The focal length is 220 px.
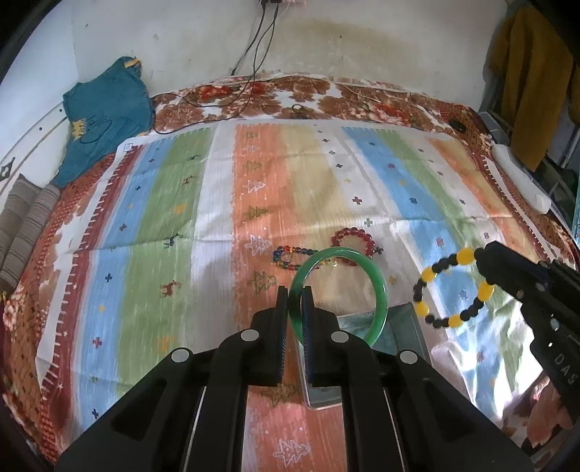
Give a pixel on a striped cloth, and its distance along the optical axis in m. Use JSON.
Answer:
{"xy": [181, 217], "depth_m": 0.366}

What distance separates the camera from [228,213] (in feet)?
1.25

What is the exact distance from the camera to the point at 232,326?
10.32 inches

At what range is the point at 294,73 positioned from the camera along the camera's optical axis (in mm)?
744

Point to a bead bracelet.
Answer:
(452, 286)

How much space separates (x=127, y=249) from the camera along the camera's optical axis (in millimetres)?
316

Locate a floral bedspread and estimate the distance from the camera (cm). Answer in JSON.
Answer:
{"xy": [311, 94], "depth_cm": 71.5}

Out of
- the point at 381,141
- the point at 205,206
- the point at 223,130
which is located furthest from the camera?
the point at 381,141

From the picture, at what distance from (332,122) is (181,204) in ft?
1.72

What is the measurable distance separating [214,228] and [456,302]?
0.43 meters

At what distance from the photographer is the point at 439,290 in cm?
31.0

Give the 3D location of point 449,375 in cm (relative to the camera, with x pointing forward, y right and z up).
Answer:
(21.4, 22.1, -19.3)

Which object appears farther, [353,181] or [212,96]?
[212,96]

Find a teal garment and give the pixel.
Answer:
(105, 112)

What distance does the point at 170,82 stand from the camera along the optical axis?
2.238 feet

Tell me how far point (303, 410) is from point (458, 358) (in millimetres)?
236

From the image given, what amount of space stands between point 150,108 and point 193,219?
643 millimetres

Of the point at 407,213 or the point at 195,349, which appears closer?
the point at 195,349

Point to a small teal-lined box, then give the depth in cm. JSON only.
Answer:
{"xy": [402, 326], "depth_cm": 23.8}

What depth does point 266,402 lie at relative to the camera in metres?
0.21

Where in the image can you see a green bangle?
(377, 290)

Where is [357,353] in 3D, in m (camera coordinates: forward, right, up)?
(0.069, 0.023, -0.040)

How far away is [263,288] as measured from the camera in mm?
305
